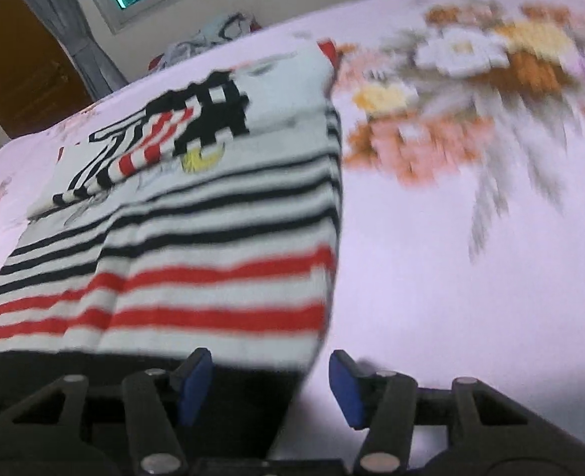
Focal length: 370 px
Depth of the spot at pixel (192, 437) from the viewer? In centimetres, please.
16.9 cm
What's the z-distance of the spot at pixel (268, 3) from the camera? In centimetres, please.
177.0 cm
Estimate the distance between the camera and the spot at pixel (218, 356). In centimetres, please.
20.0 cm
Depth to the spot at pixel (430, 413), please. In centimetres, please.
8.2 cm
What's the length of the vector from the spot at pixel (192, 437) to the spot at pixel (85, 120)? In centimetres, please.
79.2 cm
